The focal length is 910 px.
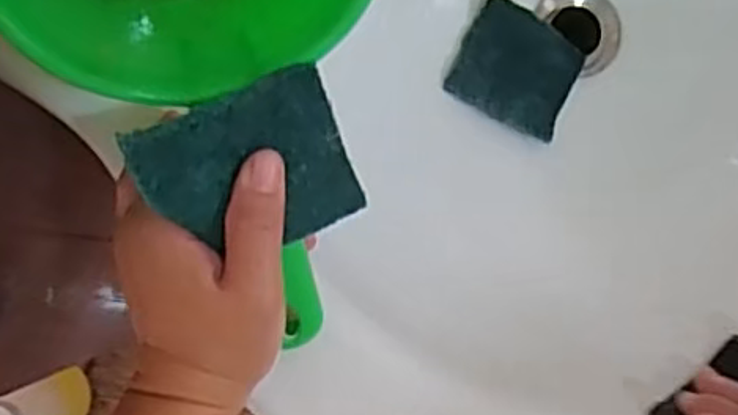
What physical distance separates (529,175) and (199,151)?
27.1 centimetres

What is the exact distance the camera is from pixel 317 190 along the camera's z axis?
357 millimetres

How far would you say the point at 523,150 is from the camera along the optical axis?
55.0cm

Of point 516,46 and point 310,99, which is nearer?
point 310,99

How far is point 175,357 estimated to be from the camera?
14.20 inches

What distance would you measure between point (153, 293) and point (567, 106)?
31.7 cm

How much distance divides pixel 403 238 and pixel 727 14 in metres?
0.25

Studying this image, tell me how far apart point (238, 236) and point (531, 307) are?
0.21 metres

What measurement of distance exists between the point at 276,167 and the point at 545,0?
0.964ft

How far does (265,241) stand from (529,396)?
0.19 metres

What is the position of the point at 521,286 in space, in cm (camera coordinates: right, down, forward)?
(8.7, 4.5, 50.8)

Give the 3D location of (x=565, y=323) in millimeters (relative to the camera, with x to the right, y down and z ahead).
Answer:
(108, 63, 493)

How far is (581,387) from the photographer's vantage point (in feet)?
1.50

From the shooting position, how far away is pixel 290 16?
1.197 feet

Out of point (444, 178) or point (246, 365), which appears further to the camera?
point (444, 178)

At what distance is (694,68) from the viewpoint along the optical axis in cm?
56.9

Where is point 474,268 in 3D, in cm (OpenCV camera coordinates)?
(6.0, 3.4, 51.2)

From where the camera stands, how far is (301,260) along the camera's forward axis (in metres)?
0.39

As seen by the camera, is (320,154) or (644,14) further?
(644,14)

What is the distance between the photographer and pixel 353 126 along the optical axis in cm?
52.4

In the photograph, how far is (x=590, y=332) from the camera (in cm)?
48.9
